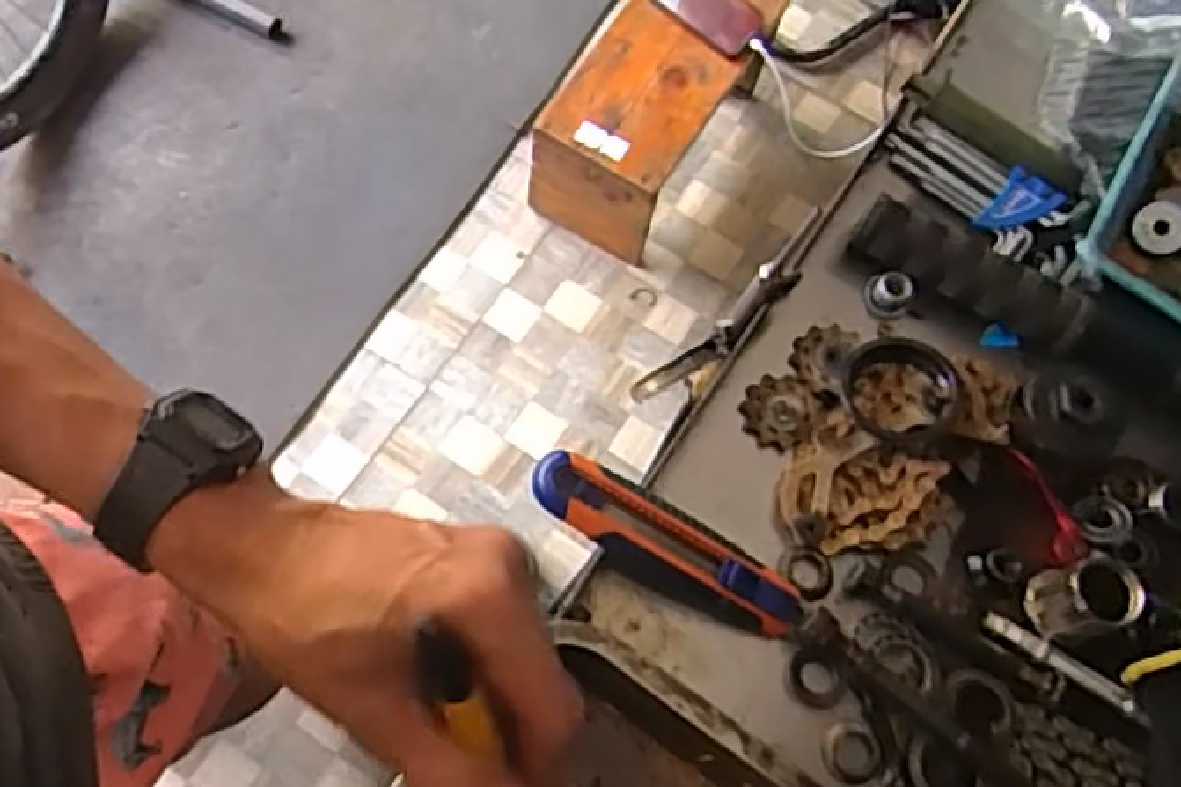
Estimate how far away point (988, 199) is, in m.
0.578
